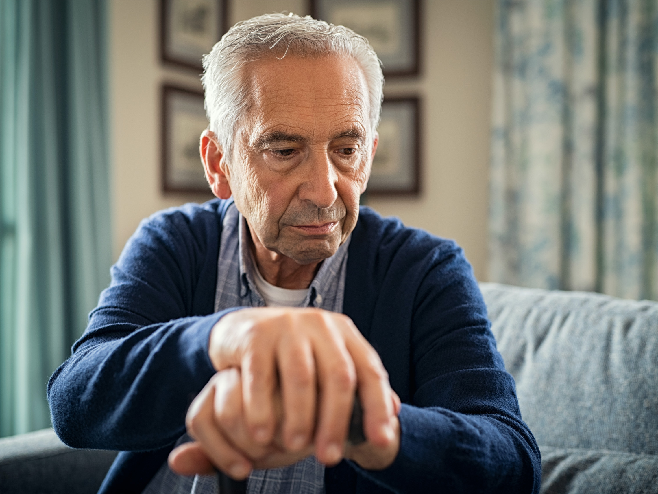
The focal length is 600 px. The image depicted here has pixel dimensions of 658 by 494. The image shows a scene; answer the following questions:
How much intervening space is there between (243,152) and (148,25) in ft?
7.22

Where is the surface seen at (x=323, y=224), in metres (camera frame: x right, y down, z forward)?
(-0.01, -0.04, 1.05)

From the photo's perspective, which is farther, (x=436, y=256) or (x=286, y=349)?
(x=436, y=256)

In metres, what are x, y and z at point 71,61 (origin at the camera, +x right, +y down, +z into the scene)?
(-1.07, -0.77, 2.48)

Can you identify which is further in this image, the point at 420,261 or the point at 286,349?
the point at 420,261

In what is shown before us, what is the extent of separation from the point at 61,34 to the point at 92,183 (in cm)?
63

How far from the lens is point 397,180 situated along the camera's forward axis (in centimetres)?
334

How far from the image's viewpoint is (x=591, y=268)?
287 cm

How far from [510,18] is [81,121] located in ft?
6.97

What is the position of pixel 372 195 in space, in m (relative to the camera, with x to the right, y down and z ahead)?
(0.25, -0.29, 3.39)

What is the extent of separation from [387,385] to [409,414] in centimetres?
13

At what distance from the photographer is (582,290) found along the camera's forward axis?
286cm

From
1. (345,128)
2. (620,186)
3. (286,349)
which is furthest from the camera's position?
(620,186)

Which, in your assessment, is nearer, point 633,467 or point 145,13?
point 633,467

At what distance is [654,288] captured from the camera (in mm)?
2801

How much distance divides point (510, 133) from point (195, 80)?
1.68 m

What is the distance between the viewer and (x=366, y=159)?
3.69ft

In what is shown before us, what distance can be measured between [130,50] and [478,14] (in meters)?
1.83

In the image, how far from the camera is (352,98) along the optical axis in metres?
1.03

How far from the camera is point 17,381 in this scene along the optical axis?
2342 mm

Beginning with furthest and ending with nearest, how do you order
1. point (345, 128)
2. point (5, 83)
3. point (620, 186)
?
point (620, 186) > point (5, 83) > point (345, 128)

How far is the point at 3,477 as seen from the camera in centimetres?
116

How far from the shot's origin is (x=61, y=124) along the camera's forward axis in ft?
8.22
